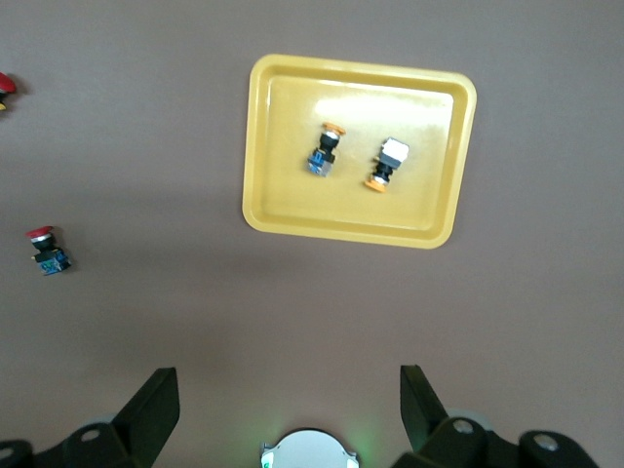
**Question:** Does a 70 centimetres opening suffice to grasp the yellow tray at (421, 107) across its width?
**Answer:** yes

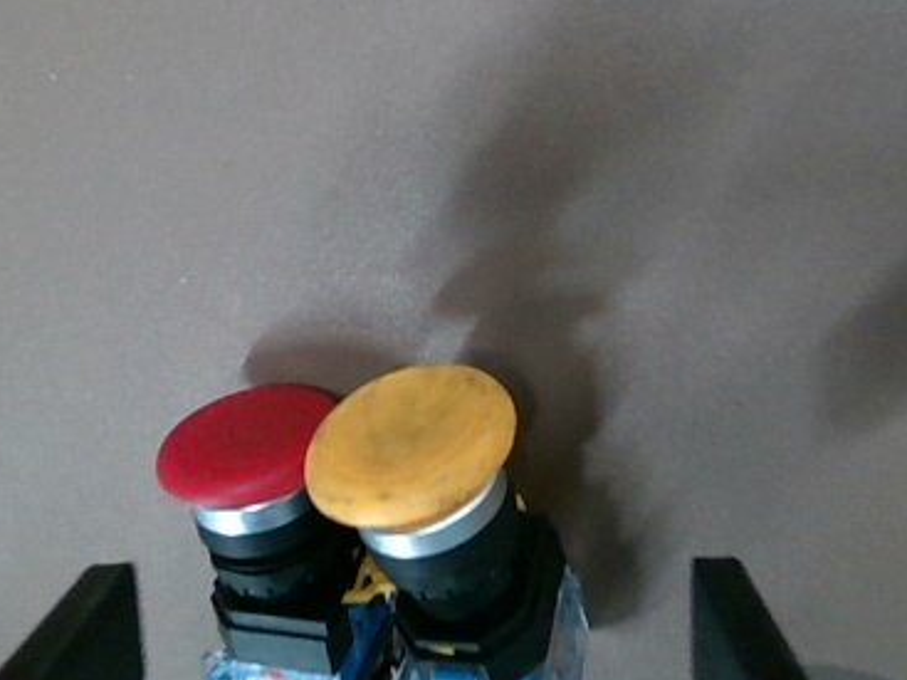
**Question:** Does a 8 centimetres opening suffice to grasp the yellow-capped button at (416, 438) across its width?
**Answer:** yes

